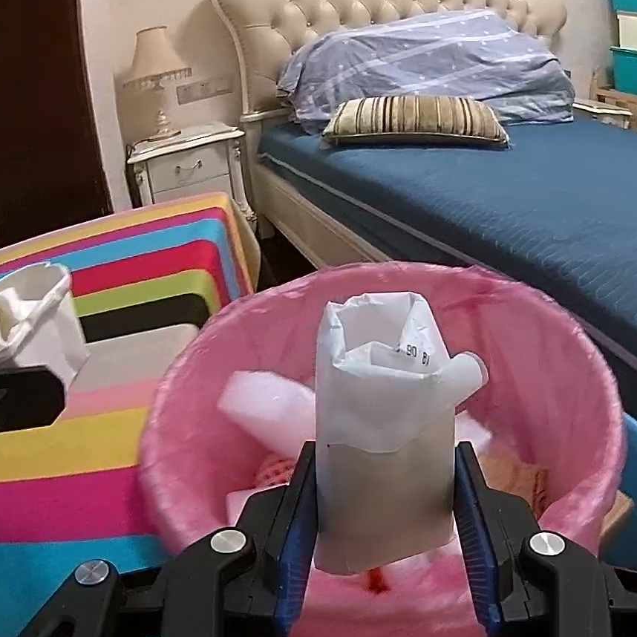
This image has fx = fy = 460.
(1) Horizontal direction for moving the bin located at <532, 330> to the carton located at <384, 419>? (left/right)
Solution: Left
(2) To reach the carton located at <384, 419>, which is stationary, would the bin located at <532, 330> move closer to the camera or farther from the camera?
Solution: Closer
(3) In the robot's view, is the carton located at <384, 419> wider than 1 cm?
Solution: Yep
